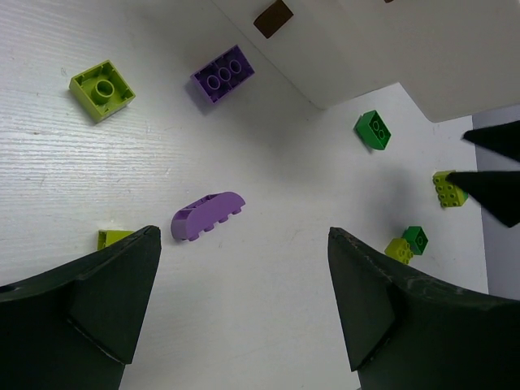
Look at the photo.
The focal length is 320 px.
Input: From this photo, how wide is the green brick @ 100,88? Answer in inches.
Output: It's about 1.4 inches across.
Input: When you look at this photo, can you tell me which of the two, the lime brick @ 398,249 or the green brick @ 100,88, is positioned farther away from the camera that took it?
Output: Farther: the lime brick
Input: Need depth of the purple lego @ 197,217 from the camera. Answer in inches.
Output: Maybe 10.2 inches.
